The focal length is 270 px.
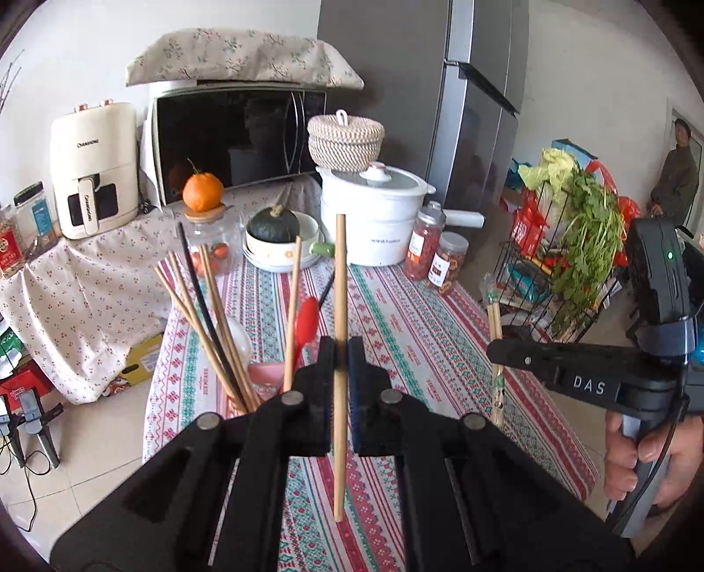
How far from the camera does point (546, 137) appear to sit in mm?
1824

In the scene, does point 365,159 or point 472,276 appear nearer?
point 365,159

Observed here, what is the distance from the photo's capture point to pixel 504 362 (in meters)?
0.170

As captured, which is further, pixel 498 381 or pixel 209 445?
pixel 498 381

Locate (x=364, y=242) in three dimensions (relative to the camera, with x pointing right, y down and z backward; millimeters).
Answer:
(47, -68, -528)

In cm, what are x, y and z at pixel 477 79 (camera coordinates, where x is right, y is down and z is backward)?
(38.7, -55.5, -53.7)

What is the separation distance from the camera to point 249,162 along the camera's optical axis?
59.2cm

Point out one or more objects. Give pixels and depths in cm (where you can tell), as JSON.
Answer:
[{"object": "microwave", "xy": [238, 137], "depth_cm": 52.9}, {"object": "single bare wooden chopstick", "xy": [340, 282]}]

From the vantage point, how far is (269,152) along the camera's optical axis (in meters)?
0.614

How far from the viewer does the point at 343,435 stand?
13.3cm

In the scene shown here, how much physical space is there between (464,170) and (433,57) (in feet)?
1.148

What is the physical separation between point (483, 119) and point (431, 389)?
0.787m

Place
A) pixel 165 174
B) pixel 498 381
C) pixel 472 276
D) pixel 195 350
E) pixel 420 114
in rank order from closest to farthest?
pixel 498 381 < pixel 195 350 < pixel 165 174 < pixel 420 114 < pixel 472 276

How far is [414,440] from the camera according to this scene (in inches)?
2.49

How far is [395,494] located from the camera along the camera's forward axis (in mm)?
221

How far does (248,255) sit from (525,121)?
114.77 inches

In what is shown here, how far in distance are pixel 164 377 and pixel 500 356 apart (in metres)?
0.398

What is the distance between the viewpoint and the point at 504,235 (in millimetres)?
1775
